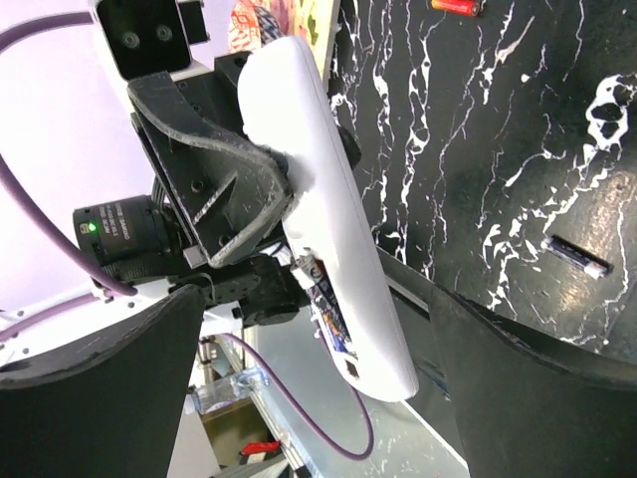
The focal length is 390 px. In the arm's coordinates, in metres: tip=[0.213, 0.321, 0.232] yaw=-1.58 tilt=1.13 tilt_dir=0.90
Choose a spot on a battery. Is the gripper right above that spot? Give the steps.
Battery: at (558, 246)
Spot straight below the gripper: (322, 292)
Gap right in the image ≈ -0.022 m, ignoring height (the point only appears right of the landing spot because of the viewpoint)
Gap up in the image ≈ -0.019 m, ignoring height (the point only appears above the landing spot because of the viewpoint)
Image right, in the arm's axes = (cos(yaw), sin(yaw)) = (cos(-1.58), sin(-1.58)) = (-0.009, -1.000)
Image up, in the arm's axes = (-sin(yaw), cos(yaw)) = (1.000, -0.009)
Move = gap right × image right + gap up × image up = -0.022 × (-0.009, -1.000) + (-0.019) × (1.000, -0.009) = (-0.019, 0.022) m
Goal = tip + move = (0.213, 0.321) + (-0.019, 0.022) = (0.194, 0.343) m
Distance to move = √((-0.019)² + 0.022²) = 0.029 m
Lined up (within 0.02 m)? 0.029 ≥ 0.02, so no
